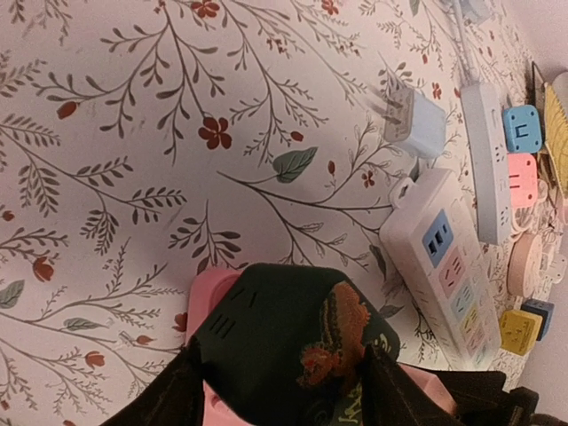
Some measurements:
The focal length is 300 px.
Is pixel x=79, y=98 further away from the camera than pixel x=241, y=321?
yes
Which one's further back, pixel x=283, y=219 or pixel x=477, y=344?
pixel x=477, y=344
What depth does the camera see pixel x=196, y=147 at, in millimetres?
approx. 150 millimeters
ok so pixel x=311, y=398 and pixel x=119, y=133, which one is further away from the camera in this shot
pixel x=119, y=133
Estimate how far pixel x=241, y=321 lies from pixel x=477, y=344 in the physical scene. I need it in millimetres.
approx. 312 millimeters
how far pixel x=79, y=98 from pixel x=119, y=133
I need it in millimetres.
approx. 29 millimeters
